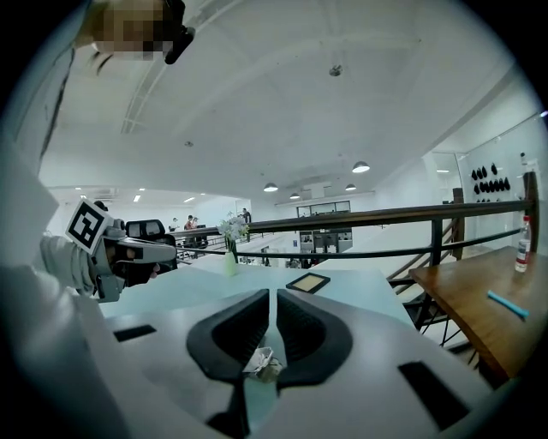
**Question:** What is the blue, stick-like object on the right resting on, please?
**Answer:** A brown wooden table

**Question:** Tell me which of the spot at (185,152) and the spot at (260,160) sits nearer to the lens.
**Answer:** spot at (185,152)

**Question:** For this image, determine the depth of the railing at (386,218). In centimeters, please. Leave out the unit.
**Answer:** 53

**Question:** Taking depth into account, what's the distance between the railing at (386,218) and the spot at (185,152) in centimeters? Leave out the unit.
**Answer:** 424

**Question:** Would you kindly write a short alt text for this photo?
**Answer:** A wide-angle view past dark gripper jaws shows tables beside a railing in a bright, white-walled indoor space.

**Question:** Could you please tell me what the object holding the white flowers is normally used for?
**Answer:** It is normally used for holding and displaying flowers.

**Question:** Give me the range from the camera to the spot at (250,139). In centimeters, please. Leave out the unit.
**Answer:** 311

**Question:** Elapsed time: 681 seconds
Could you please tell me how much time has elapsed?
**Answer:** The elapsed time is 681 seconds.

